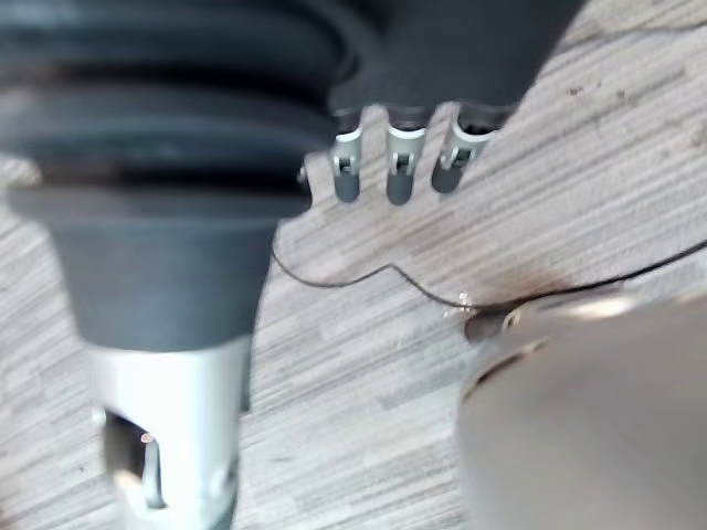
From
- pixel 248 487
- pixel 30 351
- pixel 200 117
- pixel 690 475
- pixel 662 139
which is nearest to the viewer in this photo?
pixel 200 117

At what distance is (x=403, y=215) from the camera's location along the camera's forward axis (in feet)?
1.882

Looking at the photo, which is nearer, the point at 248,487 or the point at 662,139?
the point at 662,139

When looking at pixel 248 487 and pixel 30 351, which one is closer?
pixel 248 487

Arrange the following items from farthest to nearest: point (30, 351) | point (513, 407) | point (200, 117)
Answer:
point (30, 351), point (513, 407), point (200, 117)

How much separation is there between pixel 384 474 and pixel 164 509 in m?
0.538

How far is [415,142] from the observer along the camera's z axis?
13.4cm

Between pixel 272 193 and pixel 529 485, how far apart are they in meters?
0.171

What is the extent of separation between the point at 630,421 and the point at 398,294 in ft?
1.431

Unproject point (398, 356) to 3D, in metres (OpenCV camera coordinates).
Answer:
(0.088, 0.130, 0.549)

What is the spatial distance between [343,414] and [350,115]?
55.2 centimetres

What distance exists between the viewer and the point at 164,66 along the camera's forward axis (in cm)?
4.2

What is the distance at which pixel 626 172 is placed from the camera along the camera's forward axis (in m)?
0.479

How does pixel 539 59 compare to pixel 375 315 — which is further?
pixel 375 315

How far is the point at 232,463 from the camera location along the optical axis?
0.084 m

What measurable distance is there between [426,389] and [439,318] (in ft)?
0.376

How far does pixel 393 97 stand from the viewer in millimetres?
74

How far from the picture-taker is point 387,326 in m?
0.559

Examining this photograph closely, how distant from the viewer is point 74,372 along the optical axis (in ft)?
2.559

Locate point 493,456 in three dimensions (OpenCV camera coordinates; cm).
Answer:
(8.2, 9.9, 18.3)

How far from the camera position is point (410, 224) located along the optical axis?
1.864 feet

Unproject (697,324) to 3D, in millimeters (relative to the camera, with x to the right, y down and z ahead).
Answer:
(155, 20, 143)

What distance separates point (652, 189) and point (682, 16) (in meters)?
0.288
